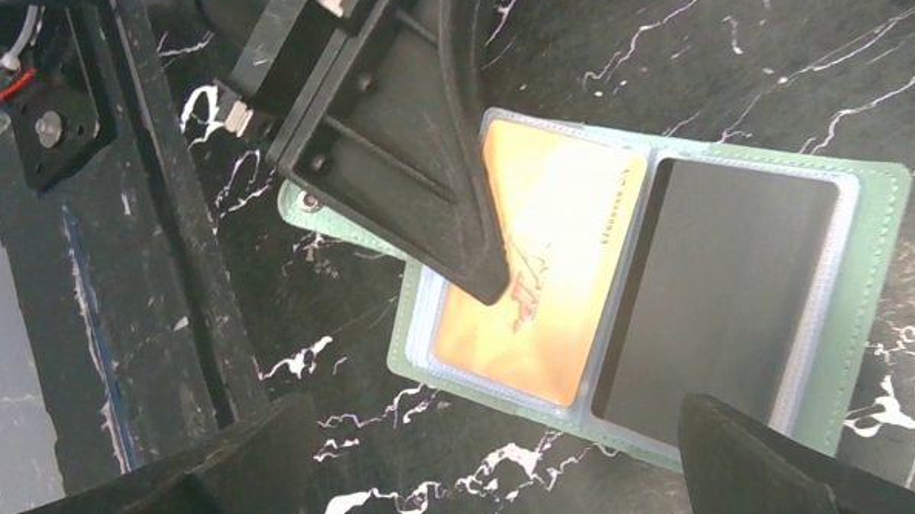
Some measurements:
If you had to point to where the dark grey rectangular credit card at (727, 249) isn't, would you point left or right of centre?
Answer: Left
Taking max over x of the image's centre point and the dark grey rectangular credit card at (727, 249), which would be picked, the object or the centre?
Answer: The object
